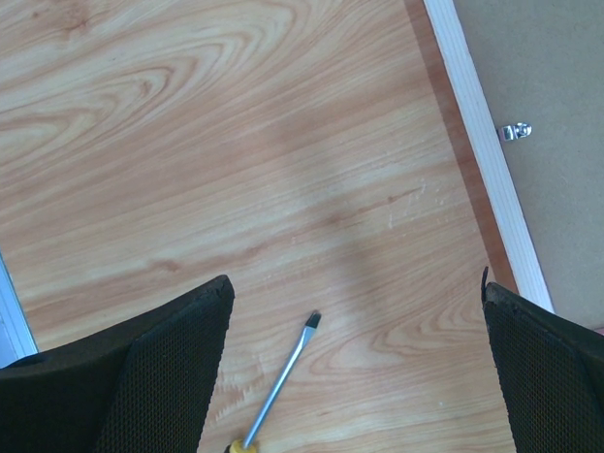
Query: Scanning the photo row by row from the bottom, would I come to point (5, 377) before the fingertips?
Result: yes
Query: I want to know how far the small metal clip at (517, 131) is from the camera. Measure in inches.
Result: 9.4
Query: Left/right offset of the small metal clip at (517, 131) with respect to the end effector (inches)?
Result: right: 3.6
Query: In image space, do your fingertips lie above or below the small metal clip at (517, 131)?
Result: below
